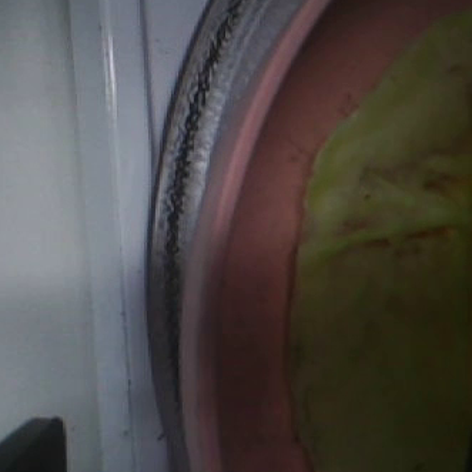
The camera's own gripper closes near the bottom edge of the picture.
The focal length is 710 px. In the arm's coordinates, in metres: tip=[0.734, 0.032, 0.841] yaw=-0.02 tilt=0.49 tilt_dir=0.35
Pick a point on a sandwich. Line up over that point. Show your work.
Sandwich: pixel (411, 340)
Where the gripper would land: (187, 401)
Error right in the image ≈ 0.047 m
Error up in the image ≈ 0.012 m
Image right, in the arm's axes = (cos(yaw), sin(yaw)) = (cos(-0.02), sin(-0.02)) = (1.000, -0.020)
Image up, in the arm's axes = (-sin(yaw), cos(yaw)) = (0.020, 1.000)
Move = error right × image right + error up × image up = 0.047 × (1.000, -0.020) + 0.012 × (0.020, 1.000) = (0.047, 0.011) m
New position = tip + move = (0.734, 0.032) + (0.047, 0.011) = (0.781, 0.043) m
Distance to move = √(0.047² + 0.011²) = 0.048 m
Lined up before moving (within 0.02 m)? 0.048 ≥ 0.02, so no
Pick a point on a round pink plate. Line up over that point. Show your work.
Round pink plate: pixel (241, 398)
Where the gripper would land: (187, 401)
Error right in the image ≈ 0.009 m
Error up in the image ≈ 0.001 m
Image right, in the arm's axes = (cos(yaw), sin(yaw)) = (cos(-0.02), sin(-0.02)) = (1.000, -0.020)
Image up, in the arm's axes = (-sin(yaw), cos(yaw)) = (0.020, 1.000)
Move = error right × image right + error up × image up = 0.009 × (1.000, -0.020) + 0.001 × (0.020, 1.000) = (0.009, 0.001) m
New position = tip + move = (0.734, 0.032) + (0.009, 0.001) = (0.743, 0.033) m
Distance to move = √(0.009² + 0.001²) = 0.009 m
Lined up before moving (within 0.02 m)? 0.009 < 0.02, so yes
